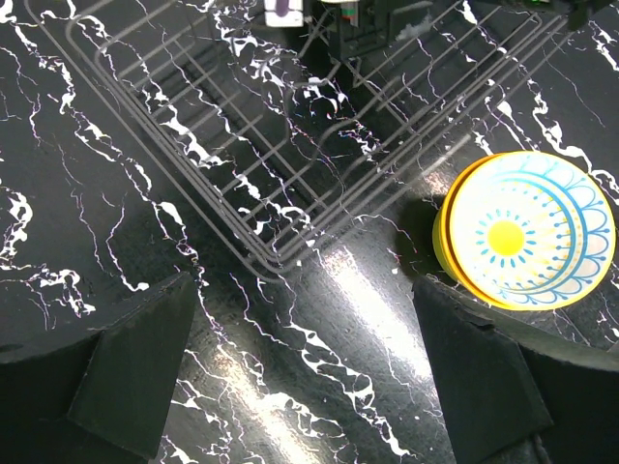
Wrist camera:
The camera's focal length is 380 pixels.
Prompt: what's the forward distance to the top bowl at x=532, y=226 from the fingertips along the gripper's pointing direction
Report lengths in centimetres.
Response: about 13.5 centimetres

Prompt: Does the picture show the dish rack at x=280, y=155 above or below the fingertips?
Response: above

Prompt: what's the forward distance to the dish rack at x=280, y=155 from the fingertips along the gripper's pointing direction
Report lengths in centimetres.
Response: about 20.5 centimetres

